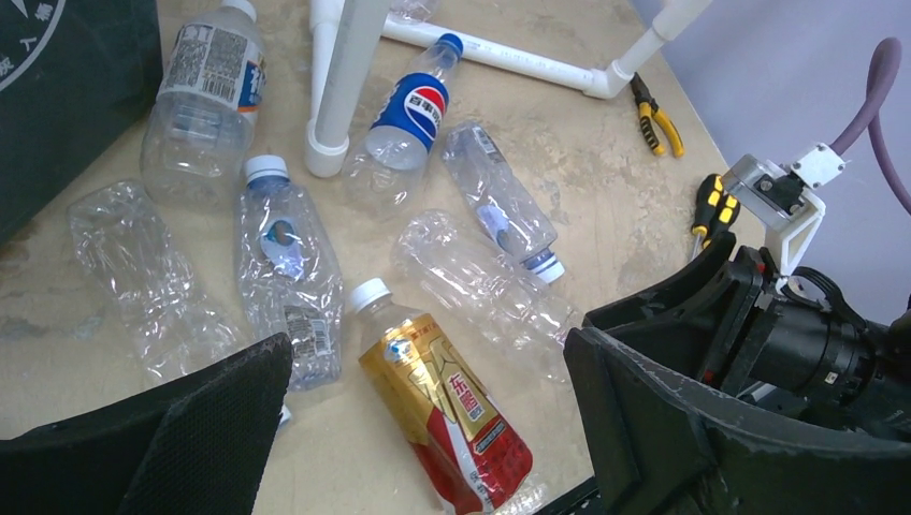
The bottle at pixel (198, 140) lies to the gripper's left.
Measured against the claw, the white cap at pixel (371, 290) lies left.
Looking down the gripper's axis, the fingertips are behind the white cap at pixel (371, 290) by thirteen centimetres.
